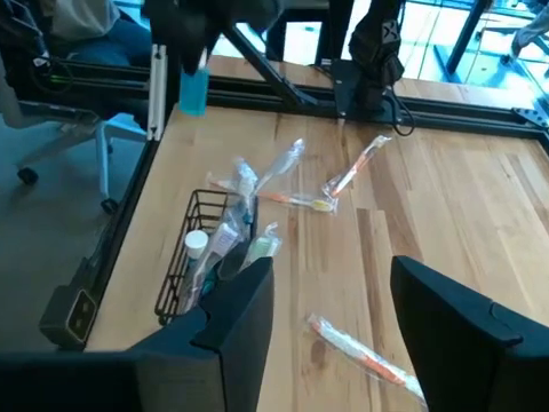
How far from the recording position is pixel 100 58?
48.06 inches

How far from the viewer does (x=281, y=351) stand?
412 millimetres

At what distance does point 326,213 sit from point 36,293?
3.998ft

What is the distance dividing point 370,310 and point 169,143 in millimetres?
409

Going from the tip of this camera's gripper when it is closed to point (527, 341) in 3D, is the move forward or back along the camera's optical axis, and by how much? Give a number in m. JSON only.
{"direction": "back", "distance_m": 0.052}

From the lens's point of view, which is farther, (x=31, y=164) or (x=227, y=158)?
(x=31, y=164)

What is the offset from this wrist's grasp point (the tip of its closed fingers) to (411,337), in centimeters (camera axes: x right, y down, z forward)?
(1.4, 1.4, -1.9)

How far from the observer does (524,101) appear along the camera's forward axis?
782 mm

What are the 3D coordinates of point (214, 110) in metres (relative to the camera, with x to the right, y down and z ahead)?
(-0.108, -0.175, 0.688)

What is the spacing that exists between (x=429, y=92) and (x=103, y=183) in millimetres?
1330

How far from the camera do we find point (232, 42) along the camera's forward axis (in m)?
0.60

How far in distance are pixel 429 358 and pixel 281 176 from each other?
1.694ft

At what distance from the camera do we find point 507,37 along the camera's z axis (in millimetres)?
2835

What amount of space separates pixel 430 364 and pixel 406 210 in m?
0.51

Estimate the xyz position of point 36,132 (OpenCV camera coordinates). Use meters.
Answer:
(-1.134, -0.353, 1.847)

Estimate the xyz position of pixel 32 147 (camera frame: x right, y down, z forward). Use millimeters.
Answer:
(-1107, -271, 1779)

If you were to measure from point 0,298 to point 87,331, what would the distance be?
1171 mm

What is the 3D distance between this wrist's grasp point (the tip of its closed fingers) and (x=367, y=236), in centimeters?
43.2

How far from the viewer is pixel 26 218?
1530mm

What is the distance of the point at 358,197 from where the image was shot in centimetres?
57.2

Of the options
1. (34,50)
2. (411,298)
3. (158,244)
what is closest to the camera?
(411,298)

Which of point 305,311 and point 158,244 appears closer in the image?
point 305,311

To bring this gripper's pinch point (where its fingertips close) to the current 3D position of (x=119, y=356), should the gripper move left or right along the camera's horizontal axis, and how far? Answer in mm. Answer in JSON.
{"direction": "left", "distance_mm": 34}

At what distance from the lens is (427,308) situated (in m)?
0.08

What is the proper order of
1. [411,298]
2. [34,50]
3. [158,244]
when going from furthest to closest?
[34,50] → [158,244] → [411,298]

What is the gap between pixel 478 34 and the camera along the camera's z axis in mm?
2657
